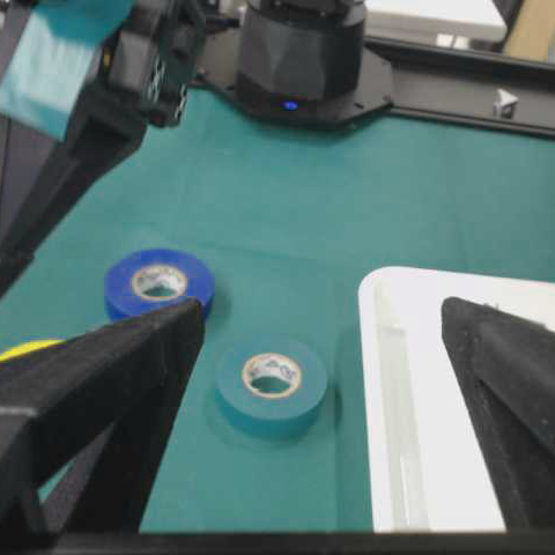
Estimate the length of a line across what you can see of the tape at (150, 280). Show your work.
Real span: about 7.2 cm
Opposite edges: (104, 286), (214, 282)
Span in the image = sqrt((214 - 104)^2 + (286 - 282)^2) = 110 px
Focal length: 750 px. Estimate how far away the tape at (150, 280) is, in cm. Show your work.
Depth = focal length * real span / span in the image = 750 * 7.2 / 110 = 49.1 cm
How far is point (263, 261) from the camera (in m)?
0.566
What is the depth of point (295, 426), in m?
0.452
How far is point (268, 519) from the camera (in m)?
0.413
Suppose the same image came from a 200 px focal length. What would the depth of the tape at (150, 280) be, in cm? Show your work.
Depth = focal length * real span / span in the image = 200 * 7.2 / 110 = 13.1 cm
